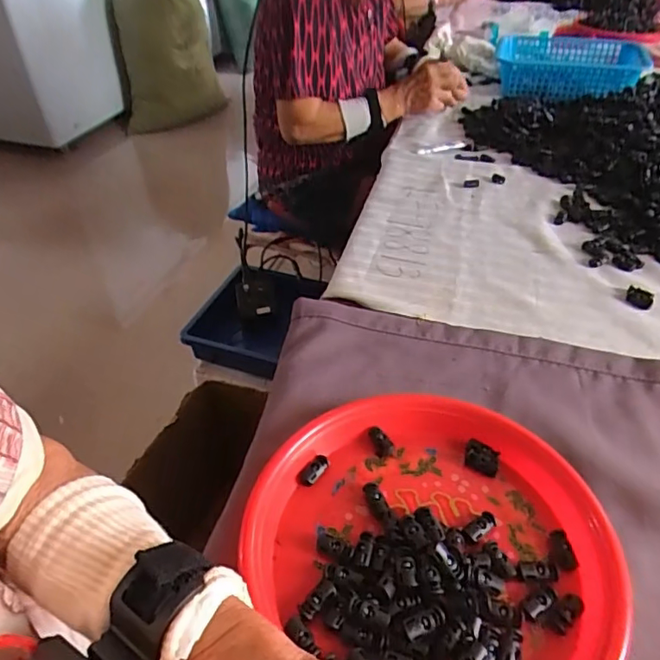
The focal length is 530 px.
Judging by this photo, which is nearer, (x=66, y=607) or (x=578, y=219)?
(x=66, y=607)

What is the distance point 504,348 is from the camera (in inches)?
21.56

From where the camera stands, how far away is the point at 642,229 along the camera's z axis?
695 mm

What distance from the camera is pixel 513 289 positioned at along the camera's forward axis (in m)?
0.631

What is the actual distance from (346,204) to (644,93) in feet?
1.865

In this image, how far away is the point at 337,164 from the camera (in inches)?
41.58

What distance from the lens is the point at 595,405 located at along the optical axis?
0.488 m

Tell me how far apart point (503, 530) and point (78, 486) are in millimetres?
297

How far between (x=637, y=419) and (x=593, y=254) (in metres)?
0.279

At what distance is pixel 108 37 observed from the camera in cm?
208.7

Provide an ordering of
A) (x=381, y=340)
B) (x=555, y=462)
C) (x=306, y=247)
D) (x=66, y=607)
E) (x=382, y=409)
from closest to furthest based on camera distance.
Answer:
1. (x=66, y=607)
2. (x=555, y=462)
3. (x=382, y=409)
4. (x=381, y=340)
5. (x=306, y=247)

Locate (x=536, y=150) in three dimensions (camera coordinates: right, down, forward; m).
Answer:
(0.360, -0.312, 0.925)

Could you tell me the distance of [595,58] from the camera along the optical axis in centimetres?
119.8

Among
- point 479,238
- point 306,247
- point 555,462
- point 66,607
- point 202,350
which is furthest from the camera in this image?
point 306,247

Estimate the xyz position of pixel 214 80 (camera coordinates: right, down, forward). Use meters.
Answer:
(-0.481, -1.040, 2.220)

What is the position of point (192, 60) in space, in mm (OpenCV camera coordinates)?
(-543, -1060, 2095)

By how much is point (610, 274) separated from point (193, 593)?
1.960ft

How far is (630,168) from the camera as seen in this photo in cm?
79.7

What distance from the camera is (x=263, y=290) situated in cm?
103.7

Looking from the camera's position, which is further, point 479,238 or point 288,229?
point 288,229

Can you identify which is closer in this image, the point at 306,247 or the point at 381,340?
the point at 381,340

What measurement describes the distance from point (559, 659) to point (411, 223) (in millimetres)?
541

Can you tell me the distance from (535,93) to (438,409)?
0.928 m
